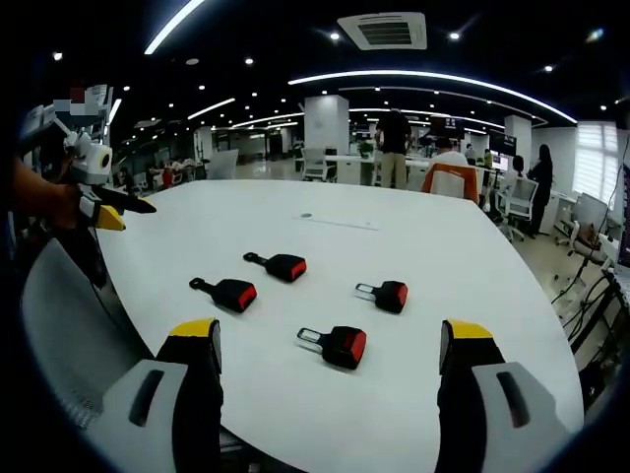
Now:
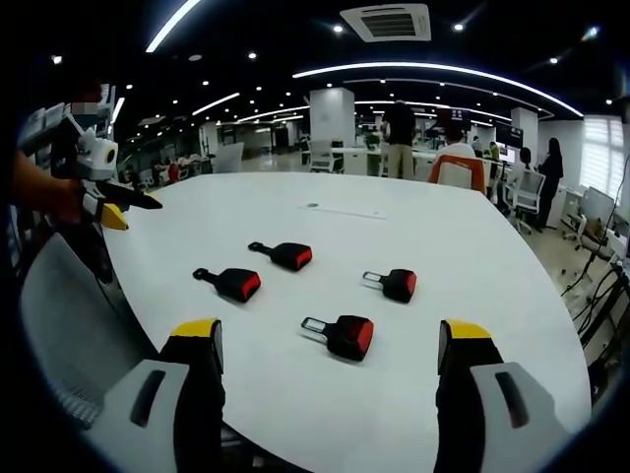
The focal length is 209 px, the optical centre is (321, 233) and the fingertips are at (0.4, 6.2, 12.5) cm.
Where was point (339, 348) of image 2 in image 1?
[333, 357]
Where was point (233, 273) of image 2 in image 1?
[230, 284]
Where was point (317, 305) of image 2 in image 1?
[312, 316]
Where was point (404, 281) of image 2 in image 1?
[395, 292]
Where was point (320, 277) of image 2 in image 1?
[314, 288]
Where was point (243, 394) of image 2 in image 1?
[242, 401]
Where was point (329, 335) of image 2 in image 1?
[324, 345]
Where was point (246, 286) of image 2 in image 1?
[243, 296]
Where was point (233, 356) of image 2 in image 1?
[232, 364]
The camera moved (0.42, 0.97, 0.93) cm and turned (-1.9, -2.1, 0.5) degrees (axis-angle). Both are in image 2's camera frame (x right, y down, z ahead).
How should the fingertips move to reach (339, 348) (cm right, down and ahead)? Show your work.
Same point in image 1: (333, 357)
Lens distortion: too large to triangulate
Estimated depth ≈ 21.3 cm
Right of the camera ≈ 2.1 cm
Down from the camera ≈ 13.2 cm
Offset = (right, down, depth) - fingertips = (2.1, 13.2, 21.3) - (0.4, 6.2, 12.5) = (1.7, 7.0, 8.8) cm
Between the fingers? no
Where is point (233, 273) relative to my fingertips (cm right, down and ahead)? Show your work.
Same point in image 1: (230, 284)
Lens distortion: small
Without the rotation = (230, 284) rotated by (1.9, 2.1, -0.5) degrees = (240, 277)
Shift in x = 240 - 233 = 7 px, too small to triangulate
Estimated depth ≈ 32.7 cm
Right of the camera ≈ -14.8 cm
Down from the camera ≈ 6.7 cm
Offset = (right, down, depth) - fingertips = (-14.8, 6.7, 32.7) - (0.4, 6.2, 12.5) = (-15.2, 0.5, 20.2) cm
Between the fingers? no
